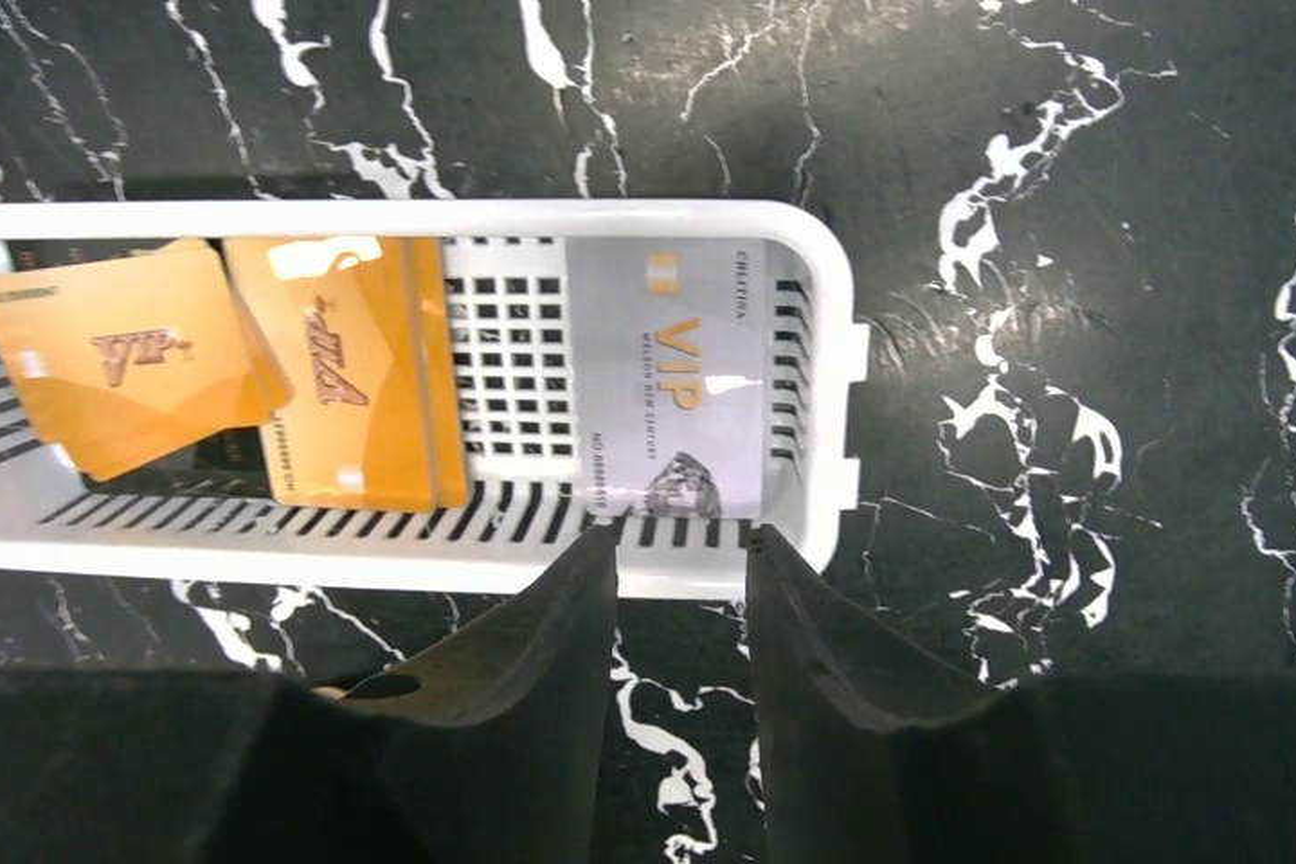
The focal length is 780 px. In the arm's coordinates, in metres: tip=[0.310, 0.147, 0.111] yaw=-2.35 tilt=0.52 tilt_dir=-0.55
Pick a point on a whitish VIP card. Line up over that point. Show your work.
Whitish VIP card: at (668, 296)
Spot straight below the gripper: (715, 404)
Error right in the image ≈ -0.014 m
Error up in the image ≈ 0.031 m
Image right, in the arm's axes = (cos(yaw), sin(yaw)) = (cos(-2.35), sin(-2.35)) = (-0.703, -0.711)
Image up, in the arm's axes = (-sin(yaw), cos(yaw)) = (0.711, -0.703)
Move = error right × image right + error up × image up = -0.014 × (-0.703, -0.711) + 0.031 × (0.711, -0.703) = (0.032, -0.012) m
Target = tip + move = (0.310, 0.147) + (0.032, -0.012) = (0.342, 0.135) m
Length of the move = √(0.032² + (-0.012)²) = 0.034 m
Already lined up (within 0.02 m)? 0.034 ≥ 0.02, so no
